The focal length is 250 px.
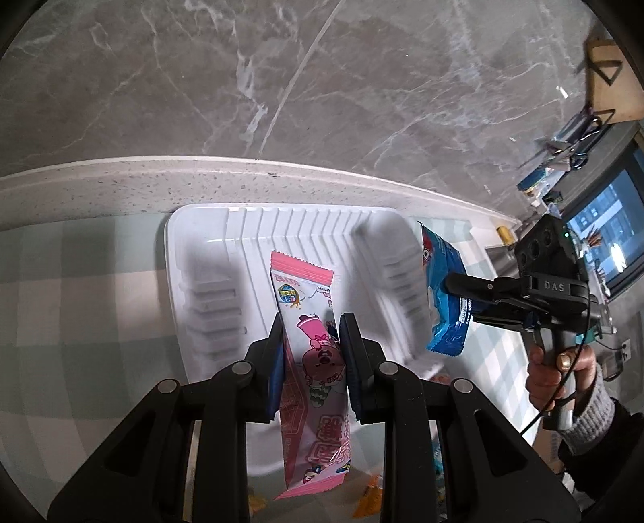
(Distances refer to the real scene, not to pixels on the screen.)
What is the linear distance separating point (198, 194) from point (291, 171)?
90 millimetres

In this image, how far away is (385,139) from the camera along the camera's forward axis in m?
0.238

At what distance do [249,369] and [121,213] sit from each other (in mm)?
201

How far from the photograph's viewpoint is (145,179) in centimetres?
15.6

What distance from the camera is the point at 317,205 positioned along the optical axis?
27.5 cm

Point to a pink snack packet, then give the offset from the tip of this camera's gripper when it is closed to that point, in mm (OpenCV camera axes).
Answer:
(310,322), offset (-2, -8, -26)

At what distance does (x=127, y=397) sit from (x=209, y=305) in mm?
110

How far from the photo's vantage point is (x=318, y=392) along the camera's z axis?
3.54 inches

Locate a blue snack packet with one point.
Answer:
(439,291)

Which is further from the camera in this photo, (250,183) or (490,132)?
(490,132)

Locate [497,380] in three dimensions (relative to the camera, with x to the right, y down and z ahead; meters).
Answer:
(0.339, 0.227, 0.333)

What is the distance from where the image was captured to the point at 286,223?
260 mm

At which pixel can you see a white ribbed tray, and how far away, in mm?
[201, 241], 208 mm

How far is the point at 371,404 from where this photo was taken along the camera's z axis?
64mm

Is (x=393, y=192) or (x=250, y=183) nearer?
(x=250, y=183)

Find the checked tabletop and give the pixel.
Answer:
[80,289]

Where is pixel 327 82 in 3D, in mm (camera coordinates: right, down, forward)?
(8, -137, 158)

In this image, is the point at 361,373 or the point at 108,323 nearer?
the point at 361,373

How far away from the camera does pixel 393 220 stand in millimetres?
348

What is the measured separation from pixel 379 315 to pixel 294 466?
218 mm

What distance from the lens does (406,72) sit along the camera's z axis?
0.532ft
